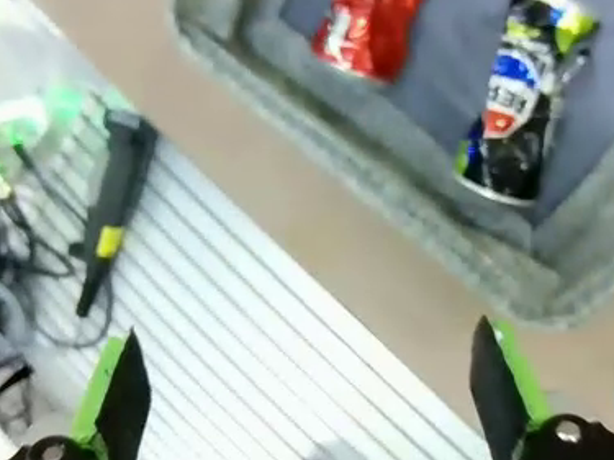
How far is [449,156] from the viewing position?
1.154 ft

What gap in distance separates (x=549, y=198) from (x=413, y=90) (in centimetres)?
10.4

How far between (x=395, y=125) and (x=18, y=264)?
58.3cm

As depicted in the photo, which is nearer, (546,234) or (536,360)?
(546,234)

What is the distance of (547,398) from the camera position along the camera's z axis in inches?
14.65

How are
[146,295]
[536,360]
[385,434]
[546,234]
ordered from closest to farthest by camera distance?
[546,234], [536,360], [385,434], [146,295]

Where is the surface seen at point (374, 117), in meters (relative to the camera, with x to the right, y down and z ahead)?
(0.041, -0.069, 0.362)

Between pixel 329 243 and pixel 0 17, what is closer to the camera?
pixel 329 243

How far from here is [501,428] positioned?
0.391 feet

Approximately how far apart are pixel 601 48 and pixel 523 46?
0.061 meters

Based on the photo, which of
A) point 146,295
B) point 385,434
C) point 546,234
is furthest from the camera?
point 146,295

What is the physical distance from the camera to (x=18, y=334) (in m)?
0.770

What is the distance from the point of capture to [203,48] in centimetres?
31.8

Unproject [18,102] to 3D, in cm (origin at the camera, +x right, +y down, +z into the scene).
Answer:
(-32.6, -14.2, 61.6)

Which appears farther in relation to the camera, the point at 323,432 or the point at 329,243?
the point at 323,432

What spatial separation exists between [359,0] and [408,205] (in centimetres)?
11.1

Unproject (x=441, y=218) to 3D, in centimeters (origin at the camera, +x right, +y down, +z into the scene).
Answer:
(7.0, -0.5, 30.8)

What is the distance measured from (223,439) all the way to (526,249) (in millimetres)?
489

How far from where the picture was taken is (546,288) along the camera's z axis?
316mm

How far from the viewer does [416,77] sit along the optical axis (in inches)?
13.68

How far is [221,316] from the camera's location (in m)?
0.643

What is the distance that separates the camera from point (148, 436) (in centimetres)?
75.3

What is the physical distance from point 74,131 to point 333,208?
38.1 cm
